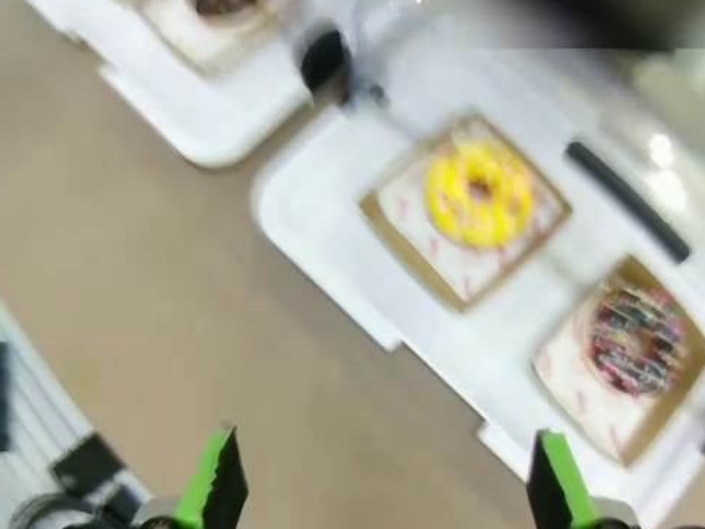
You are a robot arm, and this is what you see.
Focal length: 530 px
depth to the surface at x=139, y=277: 0.471 m
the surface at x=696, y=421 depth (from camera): 0.392 m
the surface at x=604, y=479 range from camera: 0.403 m
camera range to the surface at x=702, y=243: 0.451 m
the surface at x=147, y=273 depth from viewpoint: 0.471 m
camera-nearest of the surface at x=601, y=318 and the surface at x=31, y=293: The surface at x=601, y=318
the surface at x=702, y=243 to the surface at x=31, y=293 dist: 0.677 m
